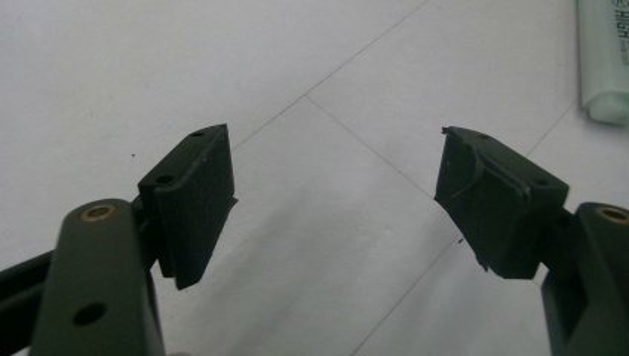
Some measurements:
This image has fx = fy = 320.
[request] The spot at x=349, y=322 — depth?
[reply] ~111 millimeters
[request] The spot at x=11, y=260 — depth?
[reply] ~129 millimeters
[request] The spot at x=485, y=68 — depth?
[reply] ~156 millimeters
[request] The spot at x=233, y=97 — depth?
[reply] ~160 millimeters
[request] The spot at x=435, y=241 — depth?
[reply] ~122 millimeters
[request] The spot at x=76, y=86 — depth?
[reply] ~170 millimeters
